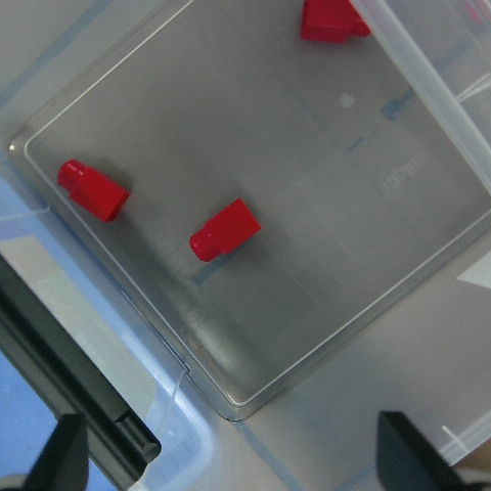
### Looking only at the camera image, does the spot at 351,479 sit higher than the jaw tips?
no

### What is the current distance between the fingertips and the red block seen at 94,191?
26.8 cm

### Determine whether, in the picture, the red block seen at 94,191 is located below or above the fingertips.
above

